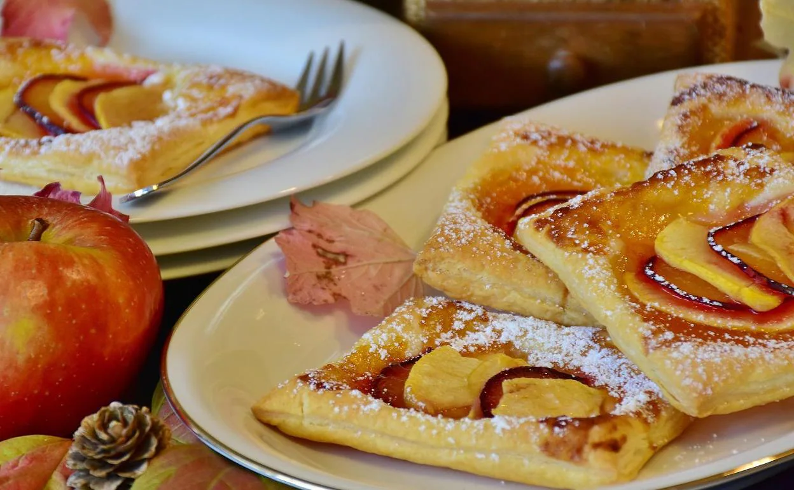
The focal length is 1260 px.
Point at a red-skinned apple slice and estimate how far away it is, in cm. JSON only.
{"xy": [713, 265], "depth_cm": 40.1}
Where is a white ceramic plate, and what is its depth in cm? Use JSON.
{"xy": [278, 207], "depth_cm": 50.3}
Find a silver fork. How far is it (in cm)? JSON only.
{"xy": [303, 114], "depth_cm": 59.2}
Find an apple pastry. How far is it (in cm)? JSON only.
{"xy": [484, 399], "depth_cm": 38.7}
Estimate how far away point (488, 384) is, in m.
0.391
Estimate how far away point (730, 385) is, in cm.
37.5
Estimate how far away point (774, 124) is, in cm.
50.1
